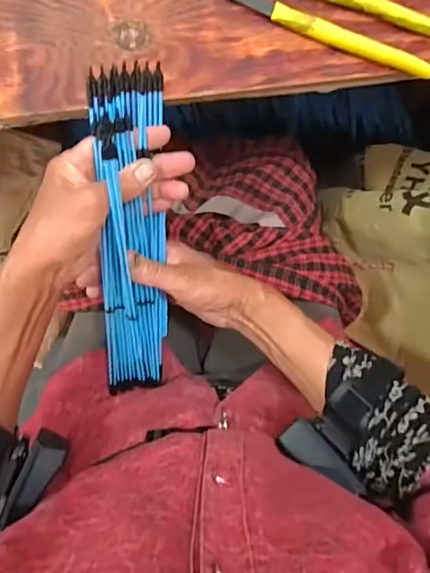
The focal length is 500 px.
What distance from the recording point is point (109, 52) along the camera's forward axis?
15.21 inches

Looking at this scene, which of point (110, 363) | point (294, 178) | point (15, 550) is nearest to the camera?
point (15, 550)

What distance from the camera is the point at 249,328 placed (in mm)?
465

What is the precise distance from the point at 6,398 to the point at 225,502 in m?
0.18

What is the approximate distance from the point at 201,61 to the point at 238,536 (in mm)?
330

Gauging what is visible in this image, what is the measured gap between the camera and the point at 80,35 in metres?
0.39

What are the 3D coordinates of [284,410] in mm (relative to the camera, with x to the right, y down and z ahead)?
(65, 115, 494)

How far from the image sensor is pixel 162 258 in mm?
462

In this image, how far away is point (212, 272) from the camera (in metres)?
0.45

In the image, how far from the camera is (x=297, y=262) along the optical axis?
57.4 centimetres

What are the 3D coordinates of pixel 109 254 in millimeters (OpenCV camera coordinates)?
(-93, -29, 433)

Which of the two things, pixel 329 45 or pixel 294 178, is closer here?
pixel 329 45

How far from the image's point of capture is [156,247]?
0.45m

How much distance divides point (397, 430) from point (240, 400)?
14.5cm

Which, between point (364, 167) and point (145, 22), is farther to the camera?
point (364, 167)

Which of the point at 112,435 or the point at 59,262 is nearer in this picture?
the point at 59,262

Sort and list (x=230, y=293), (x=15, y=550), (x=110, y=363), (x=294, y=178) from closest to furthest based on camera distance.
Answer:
1. (x=15, y=550)
2. (x=230, y=293)
3. (x=110, y=363)
4. (x=294, y=178)

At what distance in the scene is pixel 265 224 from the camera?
0.59m

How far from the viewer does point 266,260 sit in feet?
1.87

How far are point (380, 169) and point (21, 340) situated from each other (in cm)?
73.2

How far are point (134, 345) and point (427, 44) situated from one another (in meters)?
0.38

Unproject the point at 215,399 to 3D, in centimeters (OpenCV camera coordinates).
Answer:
(-0.1, 10.2, 47.6)

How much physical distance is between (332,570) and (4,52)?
414 mm
